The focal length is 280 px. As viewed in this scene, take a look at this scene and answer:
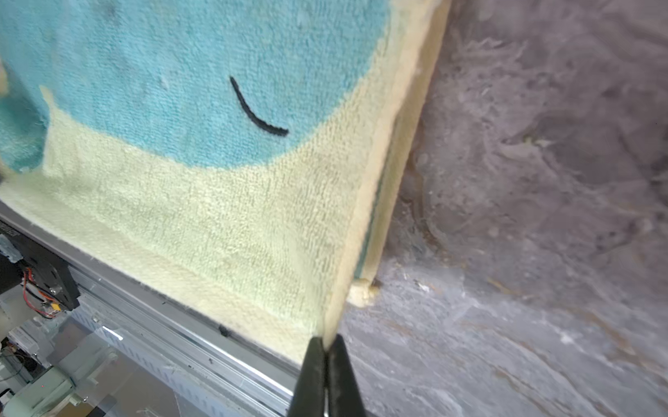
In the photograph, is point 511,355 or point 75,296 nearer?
point 511,355

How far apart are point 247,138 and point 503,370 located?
136mm

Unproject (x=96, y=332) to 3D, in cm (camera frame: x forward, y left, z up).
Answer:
(33.7, 29.3, -14.3)

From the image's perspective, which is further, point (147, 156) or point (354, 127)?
point (147, 156)

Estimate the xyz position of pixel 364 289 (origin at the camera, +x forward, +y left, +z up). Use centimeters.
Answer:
(12.1, -1.3, -3.3)

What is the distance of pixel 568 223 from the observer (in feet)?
0.277

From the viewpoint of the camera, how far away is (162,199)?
13.1 cm

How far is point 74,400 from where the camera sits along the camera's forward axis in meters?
0.572

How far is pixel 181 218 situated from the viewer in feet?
0.435

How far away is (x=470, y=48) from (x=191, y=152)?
106 millimetres

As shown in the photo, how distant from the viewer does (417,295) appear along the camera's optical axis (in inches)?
4.68

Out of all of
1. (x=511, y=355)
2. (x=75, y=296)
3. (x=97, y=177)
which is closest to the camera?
(x=511, y=355)

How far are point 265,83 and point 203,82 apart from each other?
0.087 feet

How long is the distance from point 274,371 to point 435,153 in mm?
199

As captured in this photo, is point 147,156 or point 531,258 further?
point 147,156

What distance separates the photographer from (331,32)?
0.078m

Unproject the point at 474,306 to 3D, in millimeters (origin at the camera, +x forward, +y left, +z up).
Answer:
(111, -55, -35)

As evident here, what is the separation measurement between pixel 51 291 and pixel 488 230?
1.436ft

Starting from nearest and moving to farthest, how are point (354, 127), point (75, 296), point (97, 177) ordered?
point (354, 127)
point (97, 177)
point (75, 296)

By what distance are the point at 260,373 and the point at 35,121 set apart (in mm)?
213

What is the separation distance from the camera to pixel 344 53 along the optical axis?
80mm

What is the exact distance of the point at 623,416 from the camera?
0.354 feet

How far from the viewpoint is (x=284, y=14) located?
0.079 meters
